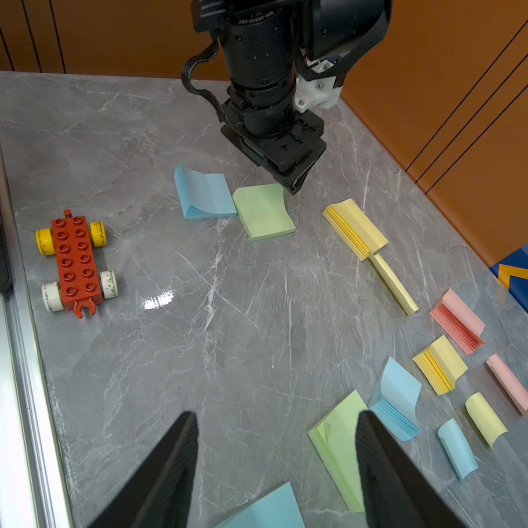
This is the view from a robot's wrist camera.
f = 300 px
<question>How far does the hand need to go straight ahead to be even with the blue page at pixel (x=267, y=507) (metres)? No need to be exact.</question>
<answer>0.08 metres</answer>
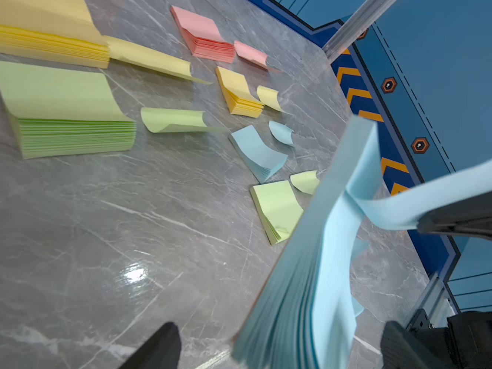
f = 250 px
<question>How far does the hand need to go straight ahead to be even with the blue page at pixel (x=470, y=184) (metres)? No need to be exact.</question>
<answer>0.02 metres</answer>
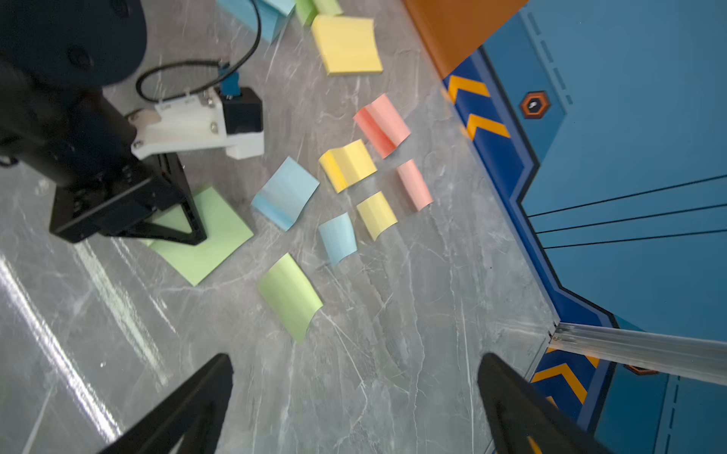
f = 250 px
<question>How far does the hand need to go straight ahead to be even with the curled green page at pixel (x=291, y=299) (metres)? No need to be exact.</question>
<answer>0.17 metres</answer>
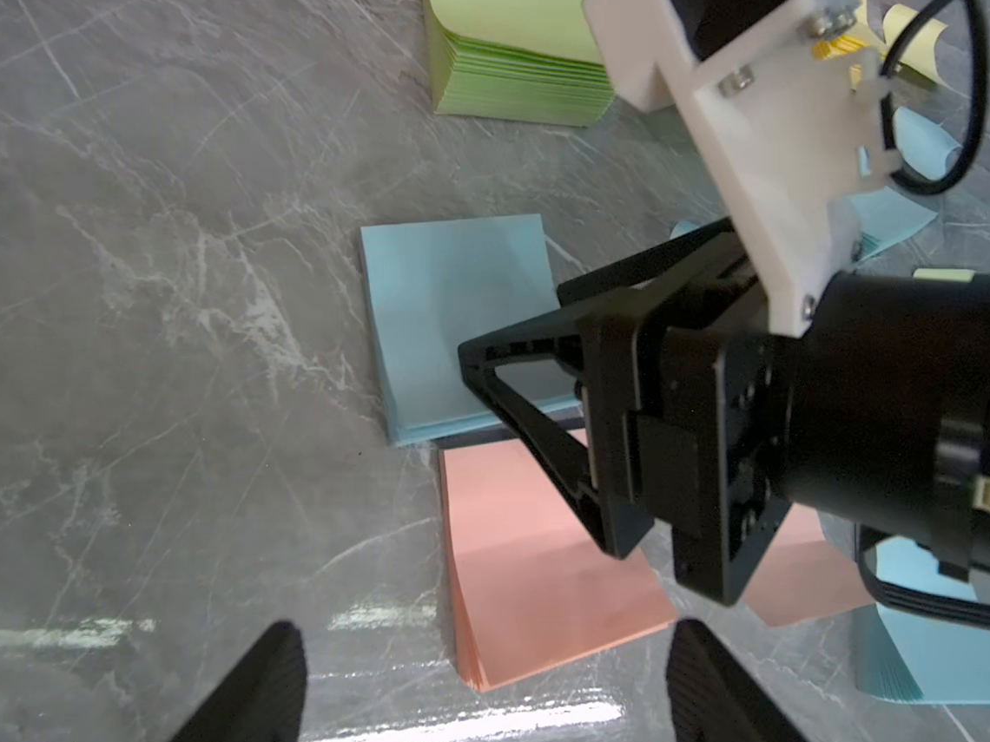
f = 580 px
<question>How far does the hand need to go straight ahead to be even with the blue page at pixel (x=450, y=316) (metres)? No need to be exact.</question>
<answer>0.14 metres</answer>
